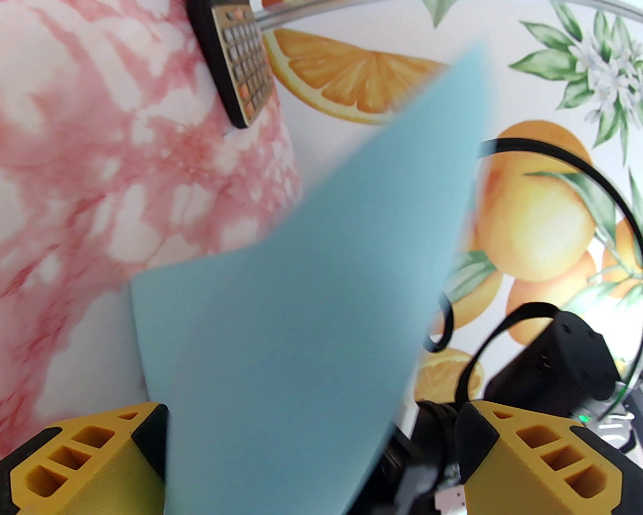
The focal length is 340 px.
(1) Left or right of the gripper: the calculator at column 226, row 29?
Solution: Hmm, left.
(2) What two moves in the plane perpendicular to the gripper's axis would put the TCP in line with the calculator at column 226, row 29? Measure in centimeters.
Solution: It's 5.7cm to the left and 15.1cm up in the gripper's frame.
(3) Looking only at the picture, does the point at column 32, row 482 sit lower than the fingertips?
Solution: Yes.
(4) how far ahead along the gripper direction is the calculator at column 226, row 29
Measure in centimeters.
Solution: Approx. 23.6cm.
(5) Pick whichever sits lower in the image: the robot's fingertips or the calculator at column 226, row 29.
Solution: In the image, the robot's fingertips appear lower than the calculator at column 226, row 29.
